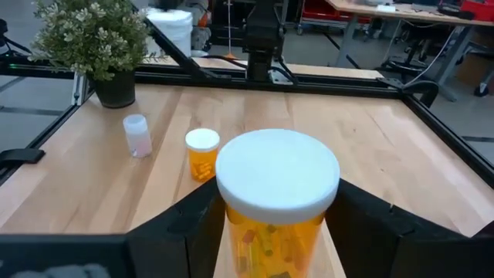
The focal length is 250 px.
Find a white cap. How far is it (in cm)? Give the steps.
Location: (279, 174)
Edges: (216, 176), (339, 176)
Span in the image = 339 - 216 = 123 px
Actual span ≈ 4.2 cm
Distance = focal length × actual span / span in the image = 250 × 4.2 / 123 = 8.5 cm
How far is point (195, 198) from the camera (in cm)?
8.0
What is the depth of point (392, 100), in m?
0.614
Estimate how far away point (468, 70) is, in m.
2.893
